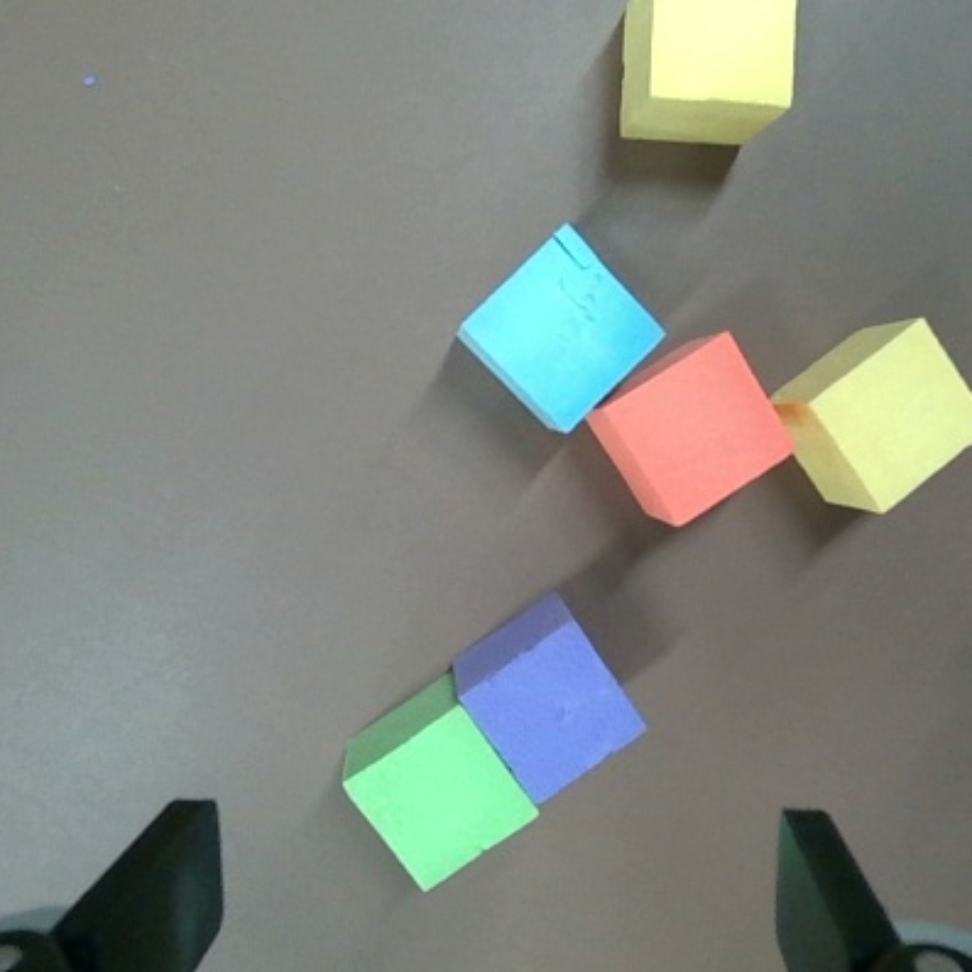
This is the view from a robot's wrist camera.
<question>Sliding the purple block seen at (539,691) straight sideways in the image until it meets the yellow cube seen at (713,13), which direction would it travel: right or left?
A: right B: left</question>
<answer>A</answer>
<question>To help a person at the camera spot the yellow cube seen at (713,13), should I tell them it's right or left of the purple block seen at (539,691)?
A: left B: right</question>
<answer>B</answer>
